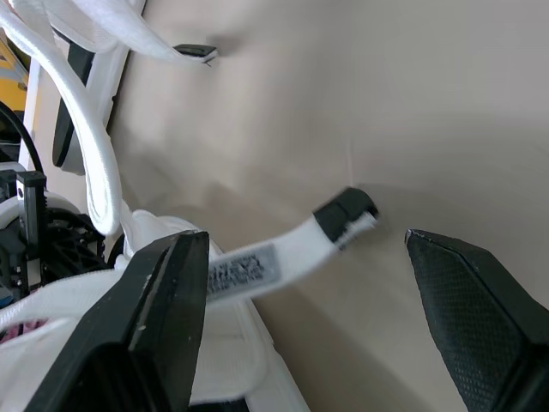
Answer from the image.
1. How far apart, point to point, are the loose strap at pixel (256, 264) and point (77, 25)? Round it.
Around 0.23 meters.
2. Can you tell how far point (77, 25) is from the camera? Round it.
Around 0.23 meters.
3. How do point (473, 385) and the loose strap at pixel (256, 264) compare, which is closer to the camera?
Point (473, 385).
